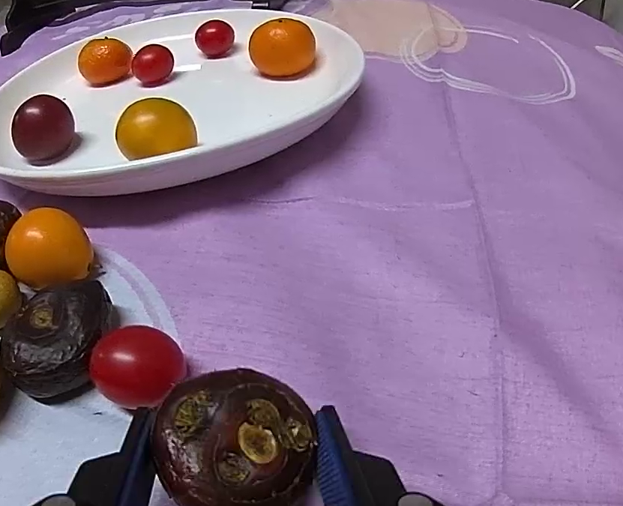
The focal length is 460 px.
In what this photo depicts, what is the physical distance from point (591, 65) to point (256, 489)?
440 millimetres

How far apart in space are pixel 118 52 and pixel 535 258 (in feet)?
0.99

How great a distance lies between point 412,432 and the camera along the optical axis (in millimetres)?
132

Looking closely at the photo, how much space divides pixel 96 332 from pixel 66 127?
0.481 ft

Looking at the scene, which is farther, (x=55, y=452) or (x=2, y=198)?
(x=2, y=198)

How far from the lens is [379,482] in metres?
0.09

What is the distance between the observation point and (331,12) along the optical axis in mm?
413

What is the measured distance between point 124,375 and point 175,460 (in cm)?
4.1

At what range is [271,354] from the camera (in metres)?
0.15

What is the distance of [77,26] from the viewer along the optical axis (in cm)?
46.4

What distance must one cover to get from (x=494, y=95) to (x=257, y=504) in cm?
29.1

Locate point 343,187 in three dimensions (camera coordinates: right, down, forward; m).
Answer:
(0.016, -0.031, 0.220)

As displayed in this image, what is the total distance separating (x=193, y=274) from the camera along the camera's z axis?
0.18 m

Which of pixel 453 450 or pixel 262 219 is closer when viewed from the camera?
pixel 453 450

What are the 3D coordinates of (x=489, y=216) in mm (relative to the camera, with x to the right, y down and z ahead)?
(83, -18, 203)

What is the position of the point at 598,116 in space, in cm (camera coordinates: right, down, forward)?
(21.2, -10.3, 27.9)

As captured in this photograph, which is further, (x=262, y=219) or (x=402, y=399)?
(x=262, y=219)

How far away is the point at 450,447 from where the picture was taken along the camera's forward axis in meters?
0.13

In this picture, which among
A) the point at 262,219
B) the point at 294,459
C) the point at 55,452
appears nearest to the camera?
the point at 294,459

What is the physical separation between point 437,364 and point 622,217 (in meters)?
0.14

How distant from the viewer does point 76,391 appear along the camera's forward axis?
14.2 cm

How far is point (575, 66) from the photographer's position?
338 mm

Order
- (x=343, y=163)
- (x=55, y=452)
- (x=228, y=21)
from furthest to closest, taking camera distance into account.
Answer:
(x=228, y=21) > (x=343, y=163) > (x=55, y=452)
